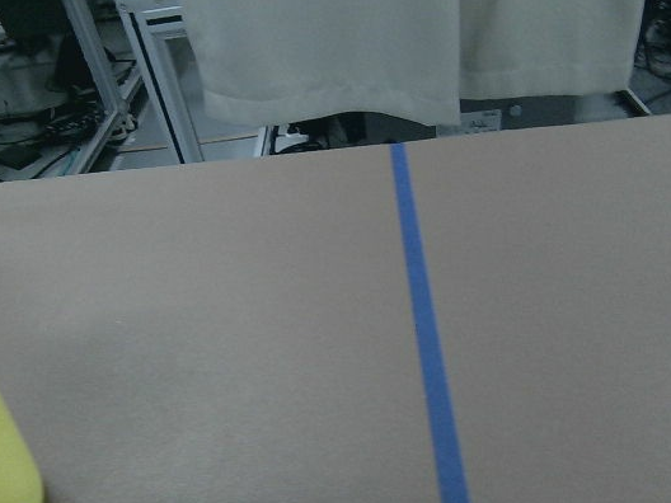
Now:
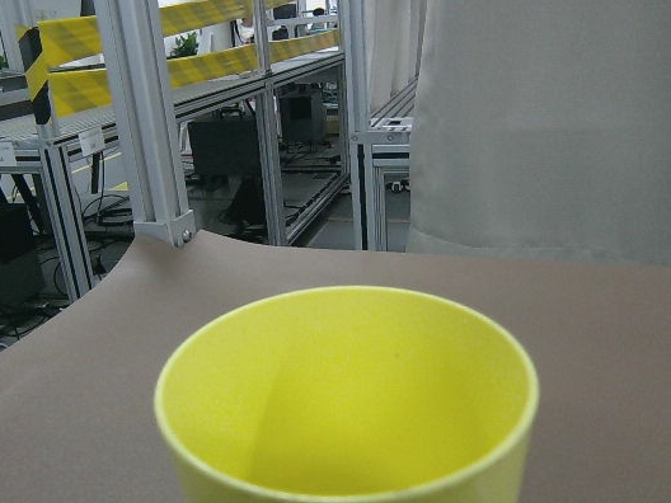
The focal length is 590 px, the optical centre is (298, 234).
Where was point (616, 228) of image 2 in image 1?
[382, 61]
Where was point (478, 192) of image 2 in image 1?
[255, 46]
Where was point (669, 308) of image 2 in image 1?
[294, 194]
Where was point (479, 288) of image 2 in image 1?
[158, 200]
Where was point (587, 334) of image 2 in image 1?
[224, 233]
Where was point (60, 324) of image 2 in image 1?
out of view
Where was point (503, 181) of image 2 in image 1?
[276, 31]
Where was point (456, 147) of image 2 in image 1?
[225, 4]
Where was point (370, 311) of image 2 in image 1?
out of view
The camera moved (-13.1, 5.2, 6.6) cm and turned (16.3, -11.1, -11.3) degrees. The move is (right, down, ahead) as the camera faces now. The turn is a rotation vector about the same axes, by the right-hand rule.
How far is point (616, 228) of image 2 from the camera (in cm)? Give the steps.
Same point in image 1: (382, 61)
Lens distortion: small
Without the rotation = (382, 61) rotated by (-16.3, 11.1, 11.3) degrees = (515, 260)
Parallax in x = 515 - 616 = -101 px
Pixels from centre = 515 - 298 = 217 px
Depth = (focal length · move right - pixels from centre · move ahead) / parallax = (590 · (-13.1) - 217 · 6.6) / (-101) = (-7729 - 1432.2) / (-101) = -9161.2 / (-101) = 90.7 cm
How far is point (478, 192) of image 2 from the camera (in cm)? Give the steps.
Same point in image 1: (255, 46)
Lens distortion: small
Without the rotation = (255, 46) rotated by (-16.3, 11.1, 11.3) degrees = (389, 225)
Parallax in x = 389 - 478 = -89 px
Pixels from centre = 389 - 298 = 91 px
Depth = (focal length · move right - pixels from centre · move ahead) / parallax = (590 · (-13.1) - 91 · 6.6) / (-89) = (-7729 - 600.6) / (-89) = -8329.6 / (-89) = 93.6 cm
